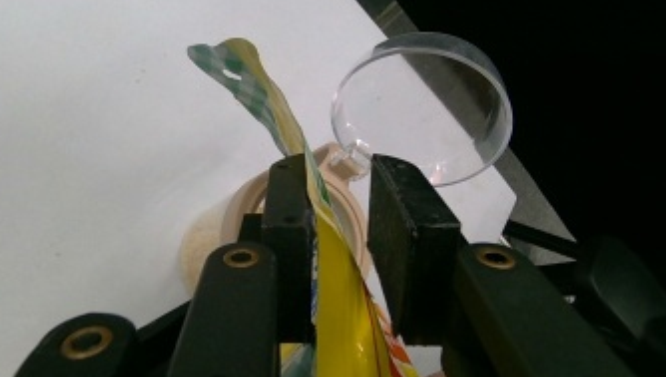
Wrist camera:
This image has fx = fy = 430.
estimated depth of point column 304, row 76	36.2cm
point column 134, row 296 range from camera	24.5cm
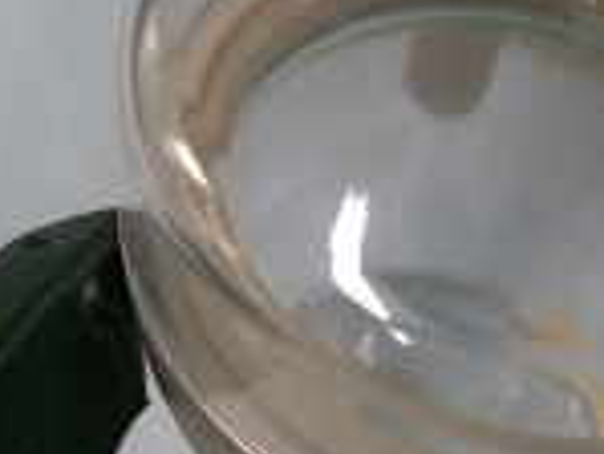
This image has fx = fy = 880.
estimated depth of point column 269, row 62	8.9cm
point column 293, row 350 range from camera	6.8cm
